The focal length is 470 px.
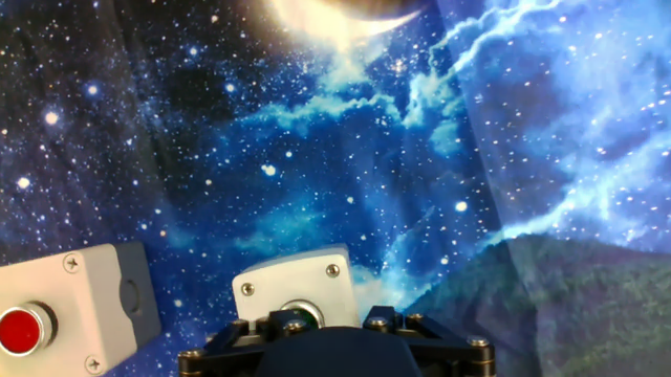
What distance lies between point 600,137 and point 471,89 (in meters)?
0.100

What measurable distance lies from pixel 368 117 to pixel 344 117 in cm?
1.8

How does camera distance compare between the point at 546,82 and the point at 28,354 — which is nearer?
the point at 28,354

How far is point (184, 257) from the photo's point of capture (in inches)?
14.06

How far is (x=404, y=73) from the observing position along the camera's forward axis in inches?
13.90

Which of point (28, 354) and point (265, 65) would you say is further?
point (265, 65)

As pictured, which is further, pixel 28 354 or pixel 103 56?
pixel 103 56

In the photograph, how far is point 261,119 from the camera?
0.357 metres

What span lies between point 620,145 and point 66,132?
1.354 ft

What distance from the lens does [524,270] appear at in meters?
0.348

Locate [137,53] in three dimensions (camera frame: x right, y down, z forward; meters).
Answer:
(-0.152, -0.107, 0.359)

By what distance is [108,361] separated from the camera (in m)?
0.278

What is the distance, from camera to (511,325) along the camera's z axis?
34.8cm

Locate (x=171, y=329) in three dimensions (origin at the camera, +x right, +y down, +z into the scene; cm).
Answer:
(-12.6, 10.1, 35.7)

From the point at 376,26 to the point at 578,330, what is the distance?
26.8cm

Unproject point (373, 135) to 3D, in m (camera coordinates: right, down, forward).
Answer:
(0.025, -0.045, 0.353)

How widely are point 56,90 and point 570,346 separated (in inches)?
16.90

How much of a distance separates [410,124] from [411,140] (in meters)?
0.013

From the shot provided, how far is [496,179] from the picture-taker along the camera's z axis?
1.148ft

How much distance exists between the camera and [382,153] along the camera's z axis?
35.3 centimetres

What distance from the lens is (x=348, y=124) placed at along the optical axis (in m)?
0.354
